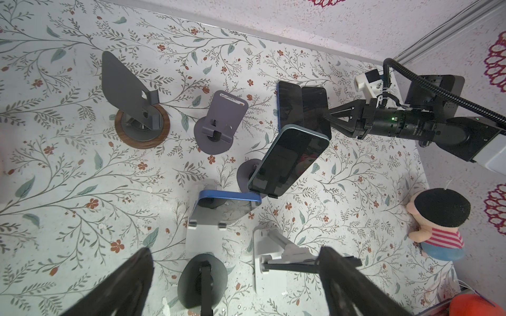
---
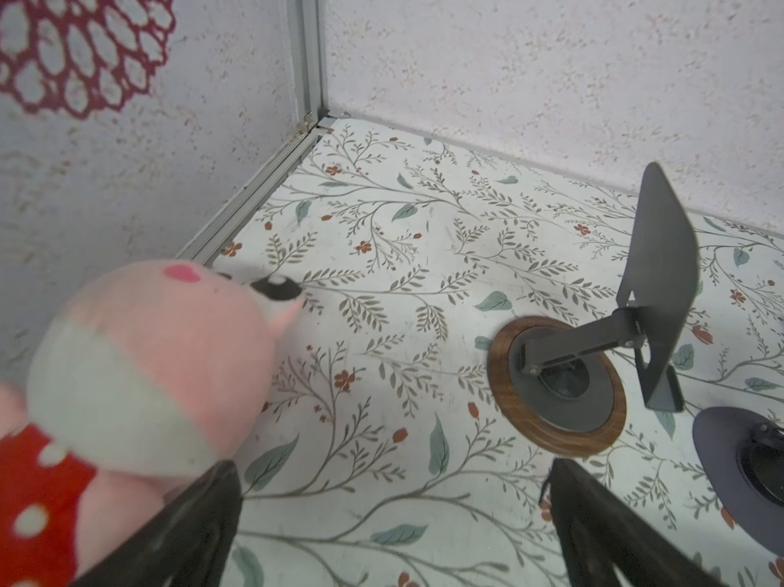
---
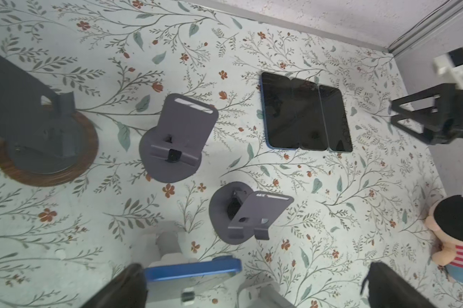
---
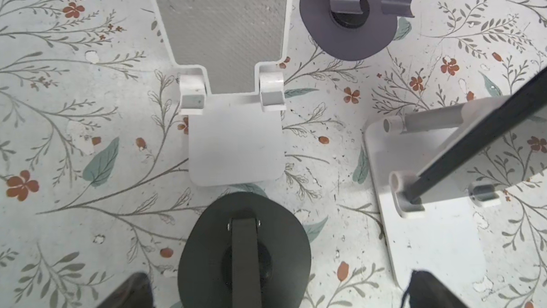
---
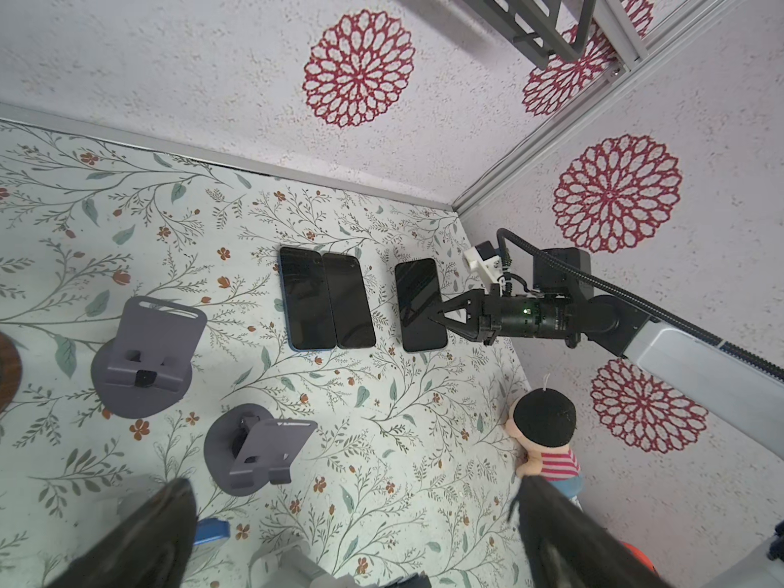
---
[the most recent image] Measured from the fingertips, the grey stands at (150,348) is 10 inches away.
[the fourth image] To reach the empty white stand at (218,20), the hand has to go left.
